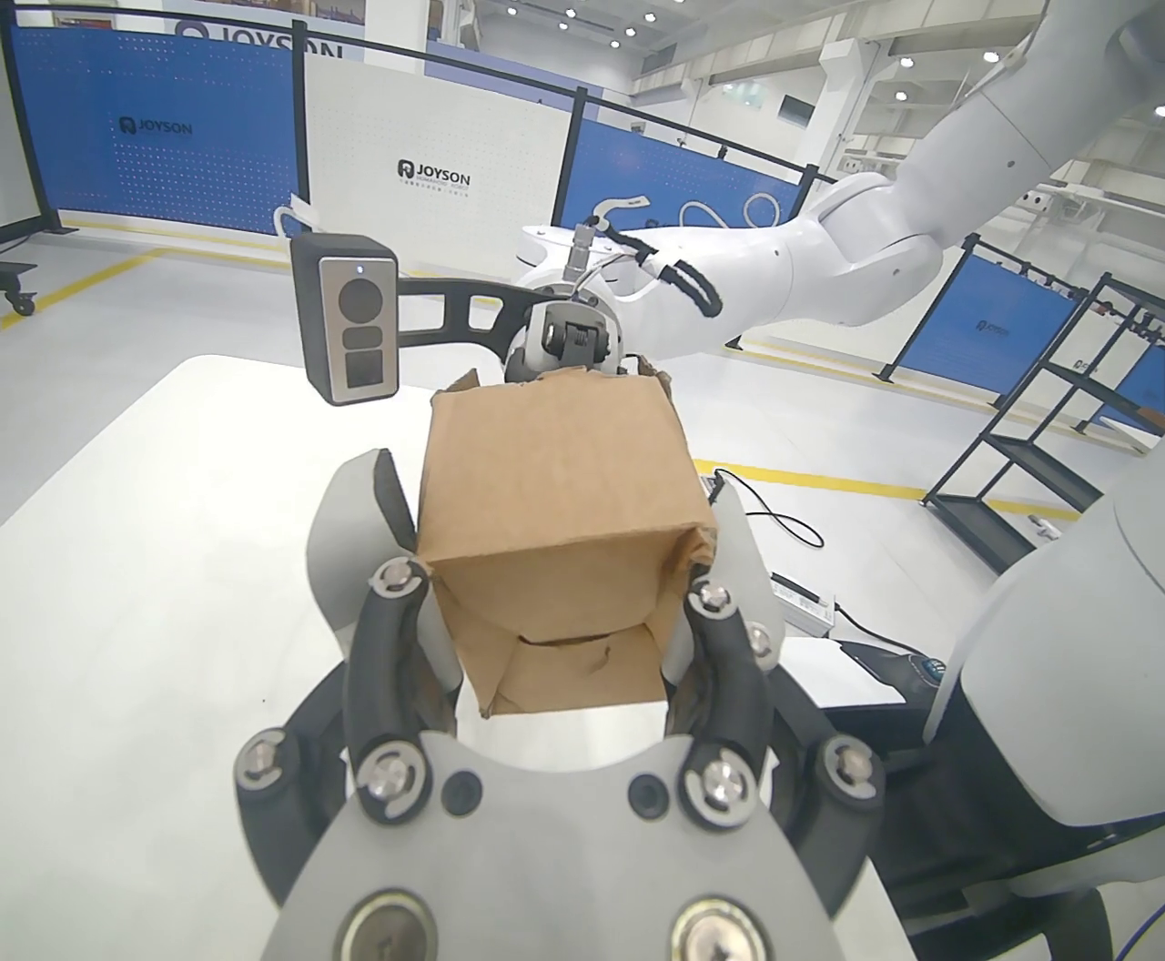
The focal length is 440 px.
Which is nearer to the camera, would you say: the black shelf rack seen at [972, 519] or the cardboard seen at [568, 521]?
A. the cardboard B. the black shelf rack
A. the cardboard
